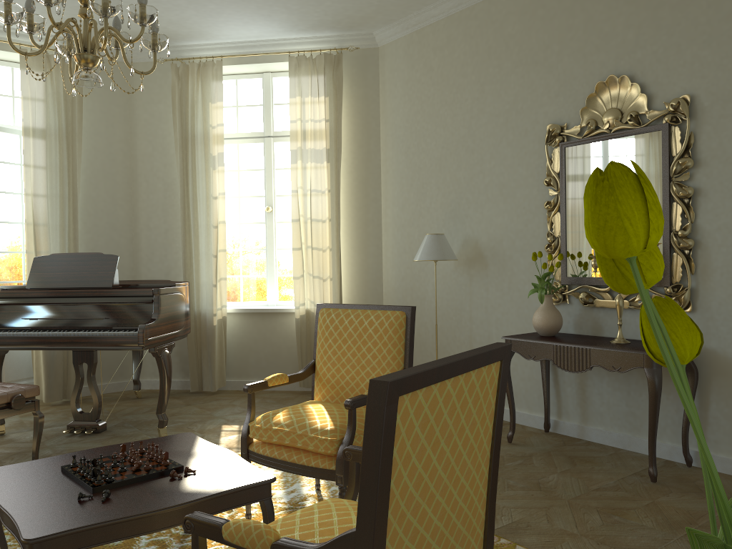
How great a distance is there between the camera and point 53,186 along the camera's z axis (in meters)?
6.18

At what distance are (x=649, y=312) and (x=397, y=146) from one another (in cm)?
604

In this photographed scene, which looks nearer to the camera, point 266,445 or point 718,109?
point 266,445

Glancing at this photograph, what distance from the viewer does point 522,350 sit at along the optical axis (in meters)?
4.41

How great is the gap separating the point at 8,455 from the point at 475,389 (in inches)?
162

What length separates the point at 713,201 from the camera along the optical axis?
3.88 m

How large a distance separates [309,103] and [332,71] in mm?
392

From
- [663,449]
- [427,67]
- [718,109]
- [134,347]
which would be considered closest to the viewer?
[718,109]

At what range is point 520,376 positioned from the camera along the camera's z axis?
16.7 ft

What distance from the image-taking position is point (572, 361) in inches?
161

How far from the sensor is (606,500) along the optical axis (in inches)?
136

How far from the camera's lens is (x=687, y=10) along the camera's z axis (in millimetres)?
3975

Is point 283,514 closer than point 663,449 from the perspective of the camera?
Yes

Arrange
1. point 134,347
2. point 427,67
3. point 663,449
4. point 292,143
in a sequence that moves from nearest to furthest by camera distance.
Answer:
1. point 663,449
2. point 134,347
3. point 427,67
4. point 292,143

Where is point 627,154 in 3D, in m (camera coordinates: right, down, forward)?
(1.76, -0.81, 4.26)

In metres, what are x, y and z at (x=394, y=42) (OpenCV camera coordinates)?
(0.28, -2.27, 6.21)

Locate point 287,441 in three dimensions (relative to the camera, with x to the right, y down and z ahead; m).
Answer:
(-0.38, 0.80, 3.04)

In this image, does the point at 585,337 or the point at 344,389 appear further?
the point at 585,337

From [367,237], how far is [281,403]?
1.85 m

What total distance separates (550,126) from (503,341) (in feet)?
5.71

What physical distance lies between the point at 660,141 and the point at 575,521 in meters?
2.43

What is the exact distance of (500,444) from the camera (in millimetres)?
1834

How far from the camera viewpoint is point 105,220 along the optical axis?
6624 millimetres
